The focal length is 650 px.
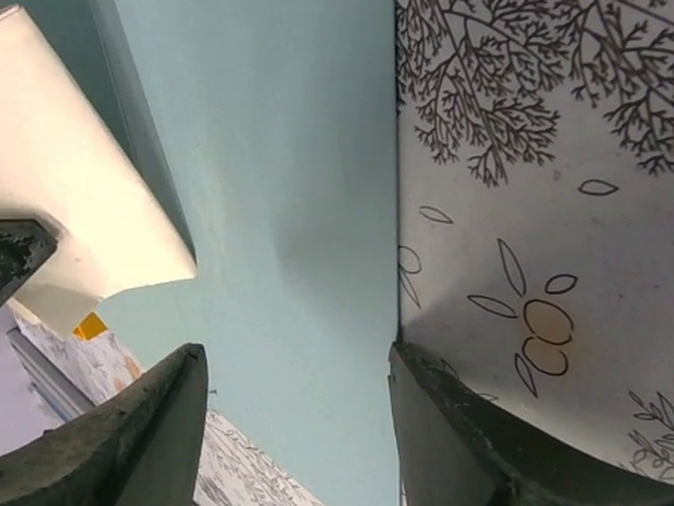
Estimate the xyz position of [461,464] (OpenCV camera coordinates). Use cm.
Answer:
(1.6, 2.8, 8.4)

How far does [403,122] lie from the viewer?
11.8 cm

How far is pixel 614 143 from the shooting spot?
0.091 m

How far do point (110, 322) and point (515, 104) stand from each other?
262mm

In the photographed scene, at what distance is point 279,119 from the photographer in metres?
0.142

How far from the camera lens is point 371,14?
0.365 feet

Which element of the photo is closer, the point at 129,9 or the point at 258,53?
the point at 258,53

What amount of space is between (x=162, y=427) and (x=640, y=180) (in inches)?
3.10

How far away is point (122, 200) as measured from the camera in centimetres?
19.2

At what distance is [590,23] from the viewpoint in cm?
8.6

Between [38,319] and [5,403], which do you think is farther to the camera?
[5,403]

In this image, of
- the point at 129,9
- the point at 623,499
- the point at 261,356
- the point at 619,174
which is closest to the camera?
the point at 623,499

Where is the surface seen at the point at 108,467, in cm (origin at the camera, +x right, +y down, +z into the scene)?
(-2.8, 2.7, 7.8)

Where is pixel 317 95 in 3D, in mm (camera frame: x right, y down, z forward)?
(-4, -31, 130)

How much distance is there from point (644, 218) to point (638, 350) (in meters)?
0.023

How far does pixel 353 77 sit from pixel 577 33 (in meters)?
0.044

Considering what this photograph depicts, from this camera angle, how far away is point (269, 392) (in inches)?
8.53

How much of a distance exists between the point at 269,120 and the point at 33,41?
0.226 ft

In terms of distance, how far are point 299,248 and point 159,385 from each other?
2.36 inches

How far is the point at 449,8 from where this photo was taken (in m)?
0.100

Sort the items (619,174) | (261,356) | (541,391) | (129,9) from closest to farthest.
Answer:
1. (619,174)
2. (541,391)
3. (129,9)
4. (261,356)

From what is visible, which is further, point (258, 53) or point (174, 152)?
point (174, 152)

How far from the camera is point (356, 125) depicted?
0.414 feet
